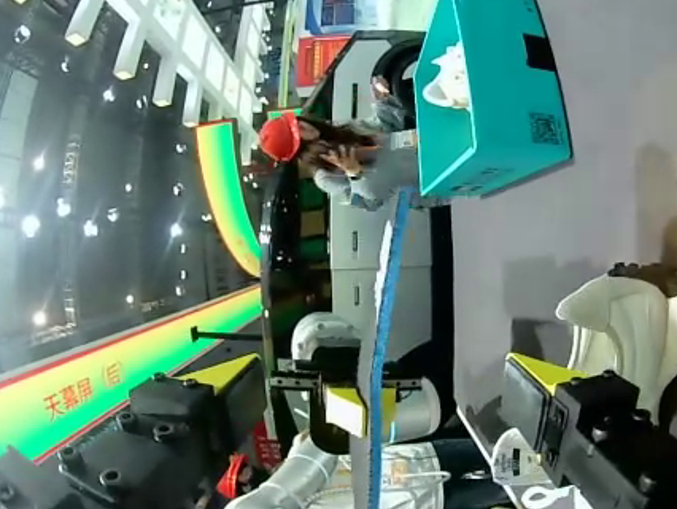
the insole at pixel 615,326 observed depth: 0.18 m
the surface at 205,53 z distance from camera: 6.26 m
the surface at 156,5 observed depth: 4.43 m
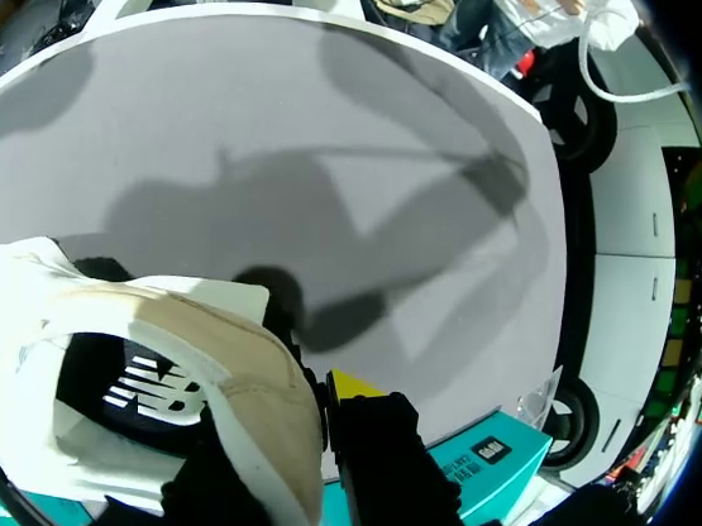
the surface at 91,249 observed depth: 0.16 m
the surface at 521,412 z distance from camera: 0.46 m
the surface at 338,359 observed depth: 0.26 m
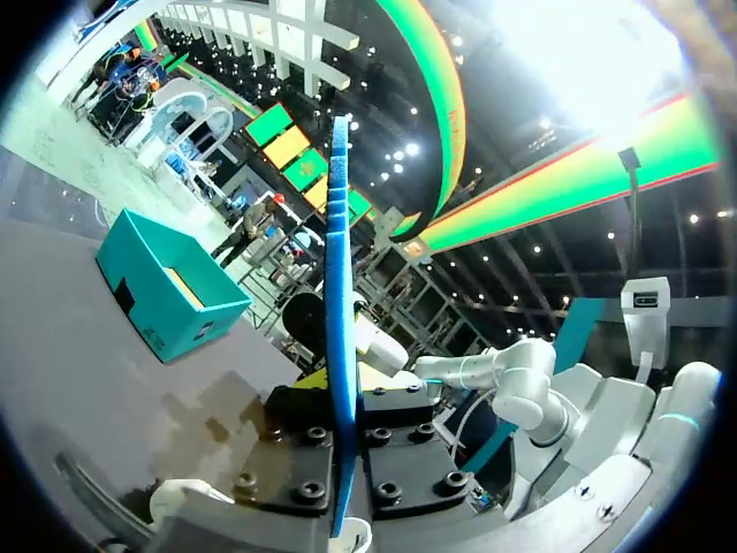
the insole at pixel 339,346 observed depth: 0.07 m
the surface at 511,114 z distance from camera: 2.92 m
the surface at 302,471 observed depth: 0.05 m
